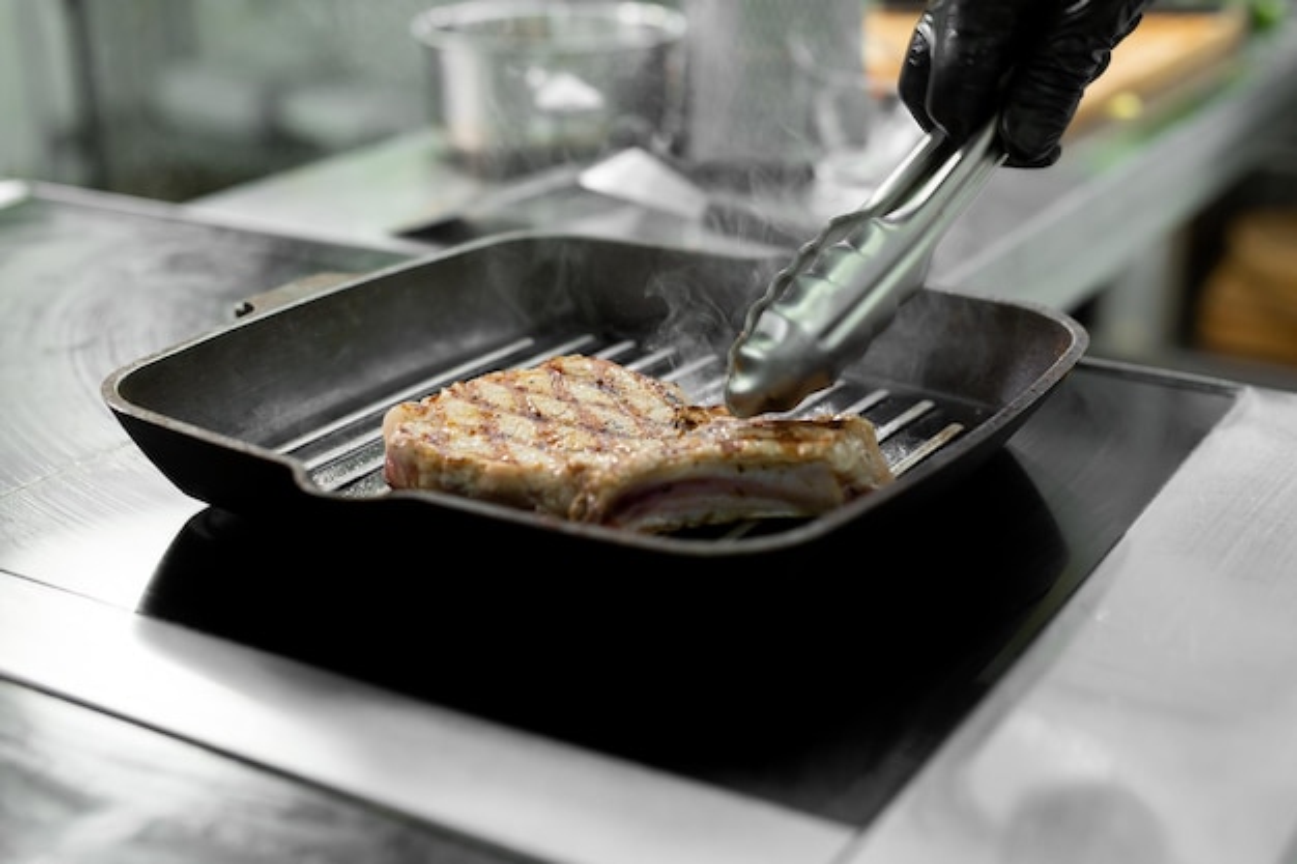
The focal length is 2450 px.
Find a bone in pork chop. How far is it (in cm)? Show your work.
Position in the image: (624, 450)
Edge pixels: (384, 429), (889, 471)
Apparent size = sqrt((889 - 384)^2 + (471 - 429)^2) = 507 px
Real size ≈ 16.3 cm
Distance from the camera = focal length * real size / apparent size = 2450 * 16.3 / 507 = 78.8 cm
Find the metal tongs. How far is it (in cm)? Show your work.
Position in the image: (854, 276)
Edge pixels: (732, 411), (995, 123)
Apparent size = sqrt((995 - 732)^2 + (411 - 123)^2) = 390 px
Real size ≈ 12.7 cm
Distance from the camera = focal length * real size / apparent size = 2450 * 12.7 / 390 = 79.8 cm
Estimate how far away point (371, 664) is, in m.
0.744
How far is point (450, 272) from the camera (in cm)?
97.8
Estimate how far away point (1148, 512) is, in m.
0.843
